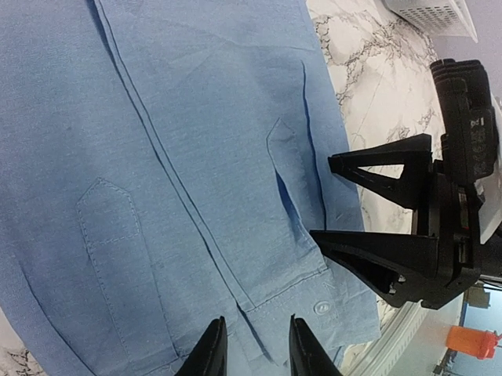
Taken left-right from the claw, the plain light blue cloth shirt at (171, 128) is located forty-four millimetres left.
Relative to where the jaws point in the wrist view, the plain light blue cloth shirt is sixty-four millimetres up.
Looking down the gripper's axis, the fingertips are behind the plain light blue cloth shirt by sixty-seven millimetres.
